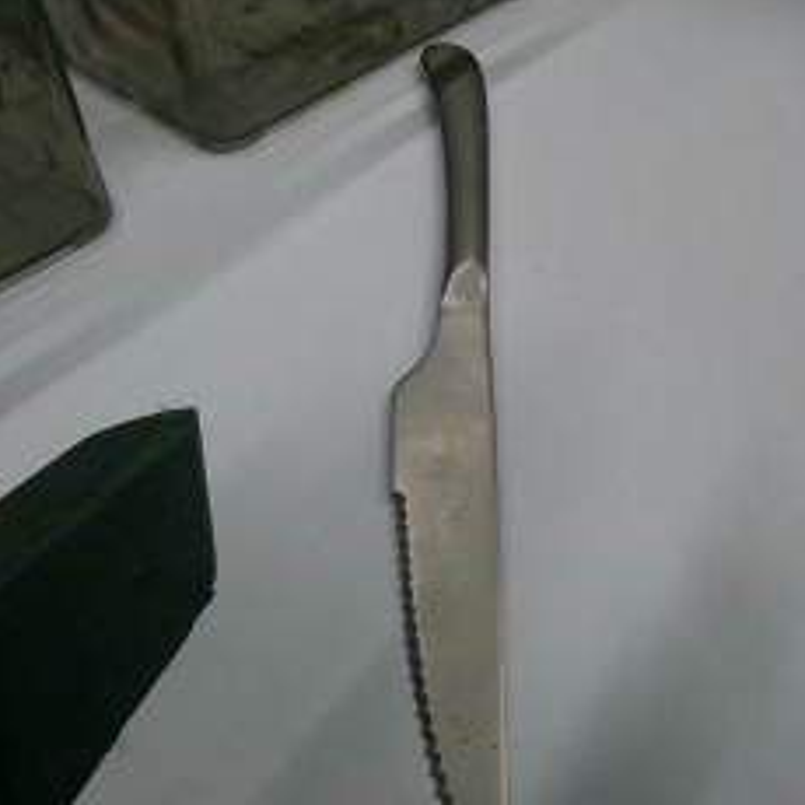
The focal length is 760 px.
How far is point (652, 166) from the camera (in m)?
0.22
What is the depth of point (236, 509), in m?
0.14
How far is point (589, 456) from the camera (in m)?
0.16
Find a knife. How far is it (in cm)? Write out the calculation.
Pixel: (453, 491)
Edges: (388, 425), (493, 422)
Size in the image = √((493 − 388)² + (425 − 422)²) = 105 px
Actual size ≈ 2.1 cm
Distance = focal length × actual size / size in the image = 760 × 2.1 / 105 = 15.2 cm
